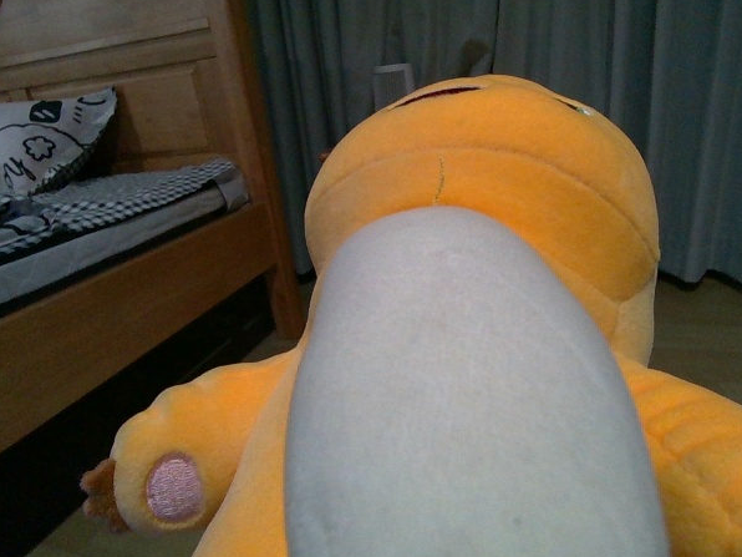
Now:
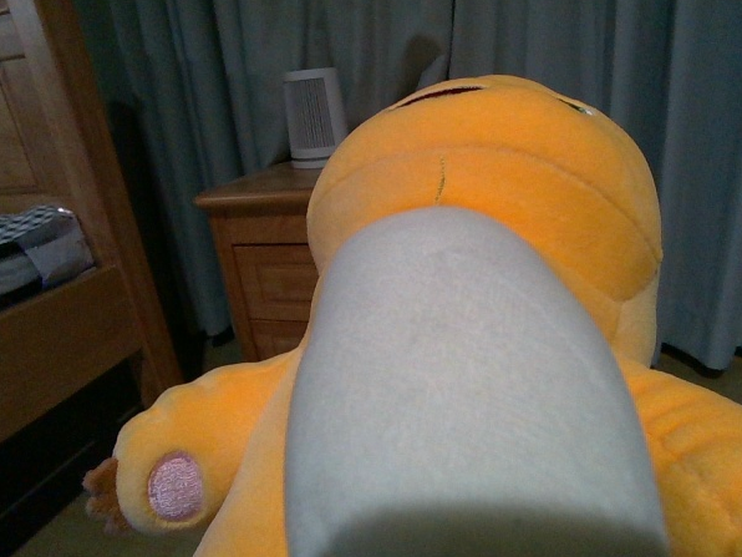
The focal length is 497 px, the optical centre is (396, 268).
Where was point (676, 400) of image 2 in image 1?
on the gripper
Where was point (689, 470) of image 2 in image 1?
on the gripper
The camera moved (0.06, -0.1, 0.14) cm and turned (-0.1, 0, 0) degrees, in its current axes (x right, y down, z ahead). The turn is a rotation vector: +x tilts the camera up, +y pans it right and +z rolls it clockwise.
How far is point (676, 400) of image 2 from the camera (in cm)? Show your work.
Same point in image 1: it moves with the camera, so can't triangulate
Depth ≈ 9.5 cm
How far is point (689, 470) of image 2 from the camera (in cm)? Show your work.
Same point in image 1: it moves with the camera, so can't triangulate
Depth ≈ 8.3 cm
